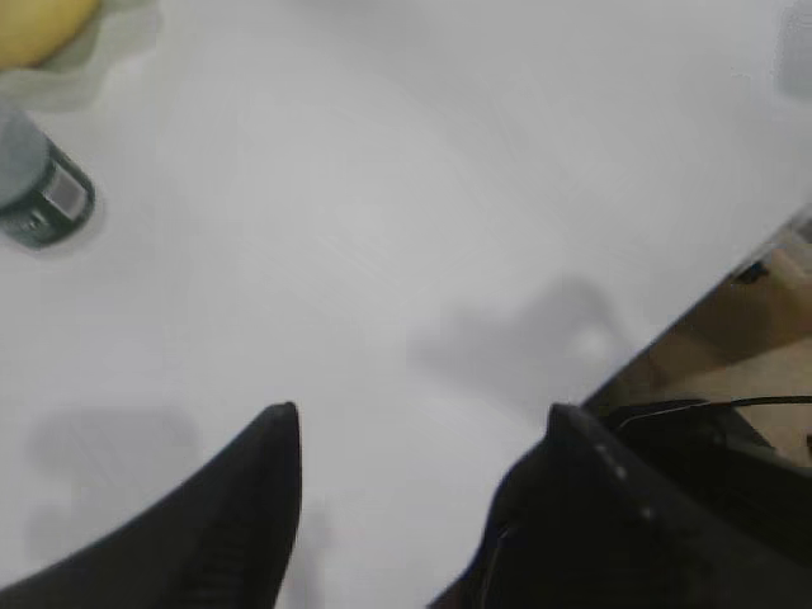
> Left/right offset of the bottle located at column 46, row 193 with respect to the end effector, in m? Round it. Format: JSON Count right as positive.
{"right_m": -0.20}
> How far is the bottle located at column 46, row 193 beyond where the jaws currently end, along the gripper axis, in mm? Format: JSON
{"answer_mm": 237}
